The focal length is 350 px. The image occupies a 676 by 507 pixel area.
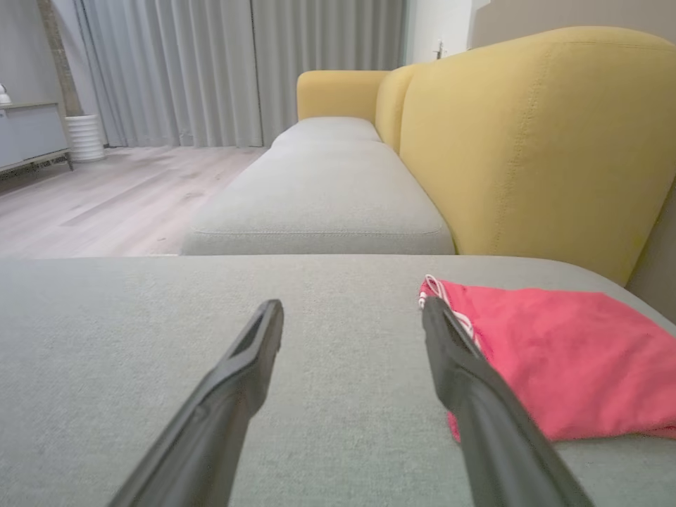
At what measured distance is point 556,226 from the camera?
59.1 cm

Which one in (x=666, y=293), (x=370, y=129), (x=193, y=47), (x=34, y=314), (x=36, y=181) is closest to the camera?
(x=34, y=314)

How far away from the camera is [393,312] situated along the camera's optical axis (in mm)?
344

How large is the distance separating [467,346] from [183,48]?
4.184 m

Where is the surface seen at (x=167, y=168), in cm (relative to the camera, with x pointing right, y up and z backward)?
(-136.0, 67.2, -284.4)

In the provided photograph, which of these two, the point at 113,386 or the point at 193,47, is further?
the point at 193,47

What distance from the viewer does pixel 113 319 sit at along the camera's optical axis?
0.336 metres

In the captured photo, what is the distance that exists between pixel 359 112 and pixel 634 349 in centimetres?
281.1

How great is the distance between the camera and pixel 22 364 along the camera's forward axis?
0.280 metres

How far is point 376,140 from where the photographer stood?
1773mm

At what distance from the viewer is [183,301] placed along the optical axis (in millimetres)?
362

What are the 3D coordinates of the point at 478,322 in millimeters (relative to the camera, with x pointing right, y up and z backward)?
(127, -62, -305)

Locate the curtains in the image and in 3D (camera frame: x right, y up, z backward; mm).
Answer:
(213, 70), at (-1216, 1786, -3544)

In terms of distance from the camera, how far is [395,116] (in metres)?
1.713

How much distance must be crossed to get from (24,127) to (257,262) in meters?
2.911

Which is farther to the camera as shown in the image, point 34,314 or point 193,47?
point 193,47

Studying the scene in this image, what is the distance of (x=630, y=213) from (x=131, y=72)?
4258mm

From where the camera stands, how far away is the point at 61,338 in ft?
1.016

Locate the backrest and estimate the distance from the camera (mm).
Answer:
(531, 141), 545 mm
